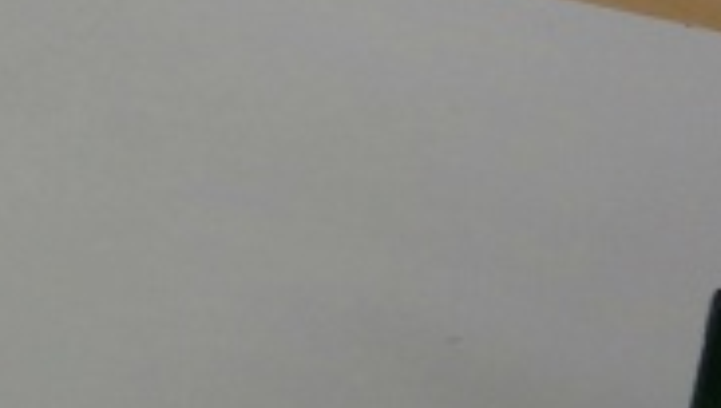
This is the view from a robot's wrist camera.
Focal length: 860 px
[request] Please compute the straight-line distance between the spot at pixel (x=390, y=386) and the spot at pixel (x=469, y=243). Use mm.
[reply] 68 mm
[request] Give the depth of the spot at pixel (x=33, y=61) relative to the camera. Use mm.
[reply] 382 mm
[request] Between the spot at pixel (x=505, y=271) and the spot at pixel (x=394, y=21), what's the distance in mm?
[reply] 165 mm
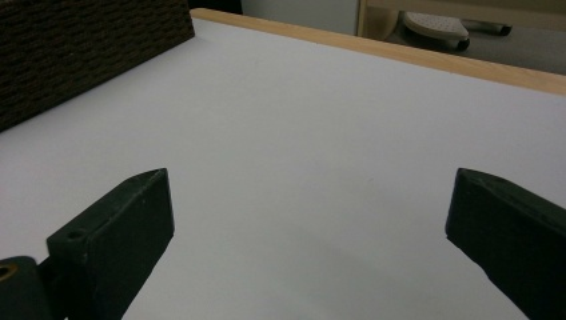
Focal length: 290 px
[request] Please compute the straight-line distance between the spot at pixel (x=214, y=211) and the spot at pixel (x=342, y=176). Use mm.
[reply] 117 mm
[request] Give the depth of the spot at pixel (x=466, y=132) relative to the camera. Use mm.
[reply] 290 mm
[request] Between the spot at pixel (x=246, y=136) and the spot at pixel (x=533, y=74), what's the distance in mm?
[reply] 392 mm
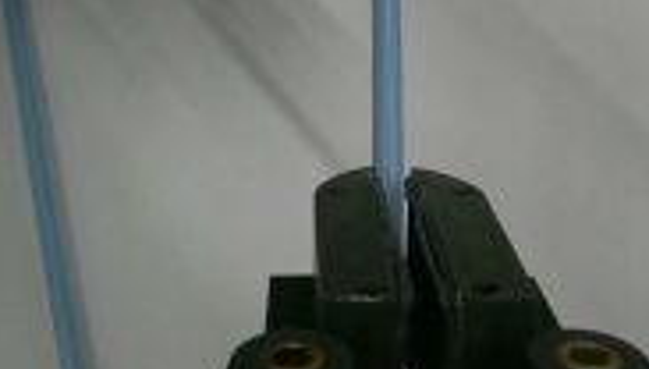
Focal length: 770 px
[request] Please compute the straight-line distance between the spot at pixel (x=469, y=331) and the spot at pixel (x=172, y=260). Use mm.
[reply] 105 mm
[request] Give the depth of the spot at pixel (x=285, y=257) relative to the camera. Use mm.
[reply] 168 mm
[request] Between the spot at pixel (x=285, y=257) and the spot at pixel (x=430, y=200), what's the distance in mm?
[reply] 79 mm
